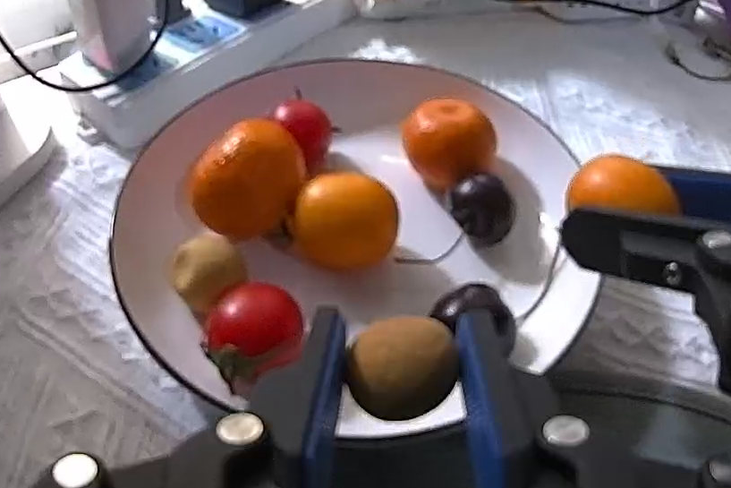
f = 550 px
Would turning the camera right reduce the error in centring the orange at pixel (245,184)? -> No.
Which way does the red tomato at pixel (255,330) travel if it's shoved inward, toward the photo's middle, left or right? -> Right.
